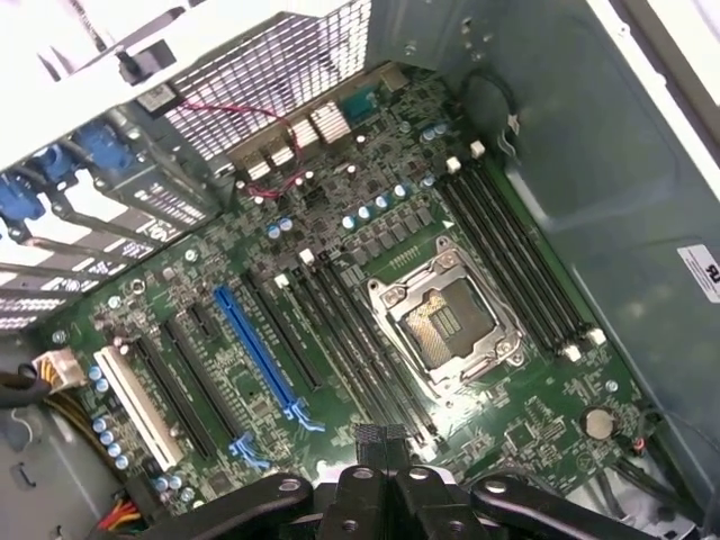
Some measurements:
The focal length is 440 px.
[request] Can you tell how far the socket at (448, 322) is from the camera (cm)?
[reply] 30.2 cm
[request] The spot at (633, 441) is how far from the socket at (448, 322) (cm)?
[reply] 14.8 cm
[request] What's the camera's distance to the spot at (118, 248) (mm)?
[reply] 253 mm
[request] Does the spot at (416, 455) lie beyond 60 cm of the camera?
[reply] no
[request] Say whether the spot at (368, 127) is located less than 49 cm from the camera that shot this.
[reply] yes
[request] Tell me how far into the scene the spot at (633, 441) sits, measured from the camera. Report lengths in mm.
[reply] 294 mm
